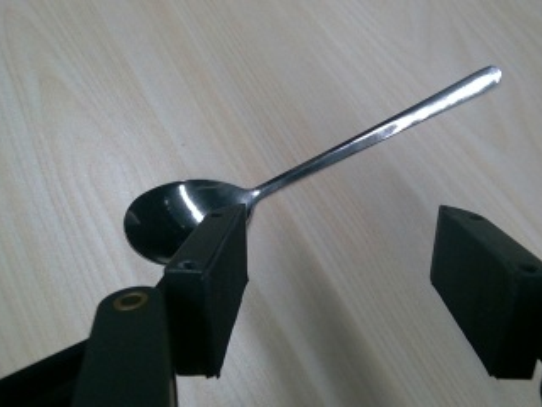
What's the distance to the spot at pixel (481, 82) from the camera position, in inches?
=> ~6.8in
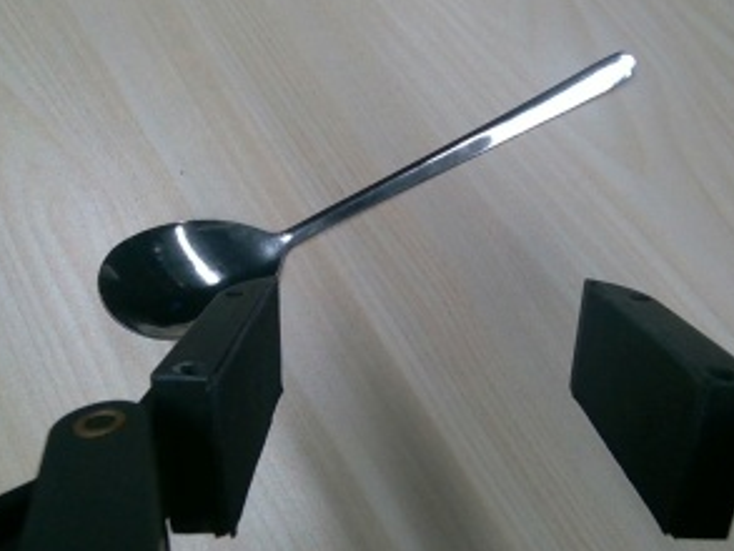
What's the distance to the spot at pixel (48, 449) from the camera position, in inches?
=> ~2.5in
